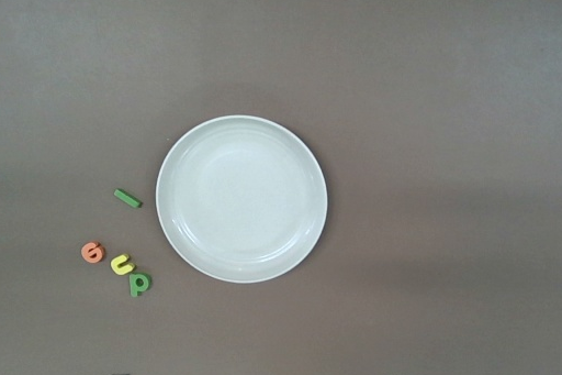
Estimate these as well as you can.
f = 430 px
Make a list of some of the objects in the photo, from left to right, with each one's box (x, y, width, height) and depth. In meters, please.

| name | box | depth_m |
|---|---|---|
| orange letter | [81, 242, 24, 21] | 0.533 |
| white plate | [156, 115, 171, 168] | 0.511 |

